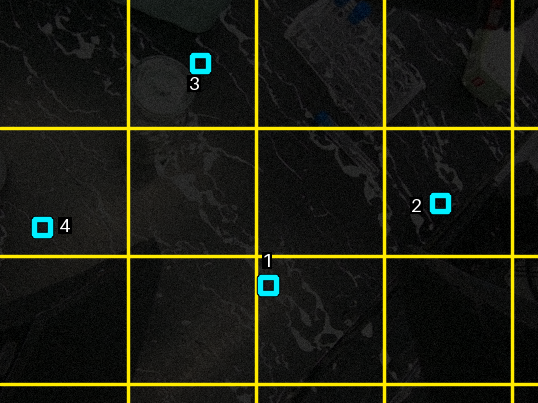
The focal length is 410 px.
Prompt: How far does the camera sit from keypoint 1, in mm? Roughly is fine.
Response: Roughly 334 mm

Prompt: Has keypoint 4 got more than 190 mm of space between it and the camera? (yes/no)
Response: Yes

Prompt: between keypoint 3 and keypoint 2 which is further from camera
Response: Keypoint 2

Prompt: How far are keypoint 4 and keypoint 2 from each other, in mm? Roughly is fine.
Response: Roughly 375 mm

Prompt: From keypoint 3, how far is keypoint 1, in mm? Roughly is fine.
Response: Roughly 202 mm

